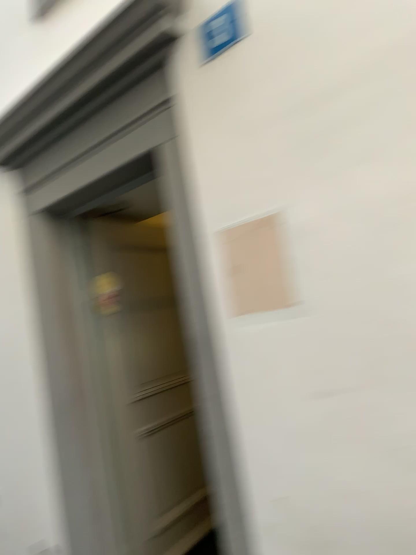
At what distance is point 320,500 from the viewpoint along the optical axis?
4.97 feet

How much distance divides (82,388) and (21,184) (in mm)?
1266

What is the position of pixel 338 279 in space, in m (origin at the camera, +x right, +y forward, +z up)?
(0.41, 1.45, -0.03)

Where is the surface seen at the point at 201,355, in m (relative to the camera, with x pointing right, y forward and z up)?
(-0.02, 1.86, -0.34)

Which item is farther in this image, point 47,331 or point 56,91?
point 47,331

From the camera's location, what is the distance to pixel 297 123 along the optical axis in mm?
1525

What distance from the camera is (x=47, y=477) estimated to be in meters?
2.61

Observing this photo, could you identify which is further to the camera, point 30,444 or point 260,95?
point 30,444

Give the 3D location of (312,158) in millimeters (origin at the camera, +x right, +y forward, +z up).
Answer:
(340, 1496, 366)

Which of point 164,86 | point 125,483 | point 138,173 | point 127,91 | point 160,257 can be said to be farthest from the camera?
point 160,257

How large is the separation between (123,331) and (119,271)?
419 millimetres

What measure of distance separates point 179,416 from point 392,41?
2.86 meters

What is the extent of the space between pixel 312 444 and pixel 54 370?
166cm

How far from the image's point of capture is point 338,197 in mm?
1442

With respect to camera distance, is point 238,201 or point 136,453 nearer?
point 238,201

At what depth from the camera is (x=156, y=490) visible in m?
3.07

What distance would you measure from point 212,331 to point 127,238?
1.68 metres

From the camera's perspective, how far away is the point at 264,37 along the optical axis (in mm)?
1589

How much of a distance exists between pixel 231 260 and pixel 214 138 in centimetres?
47

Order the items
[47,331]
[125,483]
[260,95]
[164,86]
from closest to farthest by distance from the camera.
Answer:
[260,95] < [164,86] < [47,331] < [125,483]

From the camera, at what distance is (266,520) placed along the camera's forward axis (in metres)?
1.66

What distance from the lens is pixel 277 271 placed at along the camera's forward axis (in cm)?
160

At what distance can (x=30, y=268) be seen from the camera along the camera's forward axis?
270 centimetres
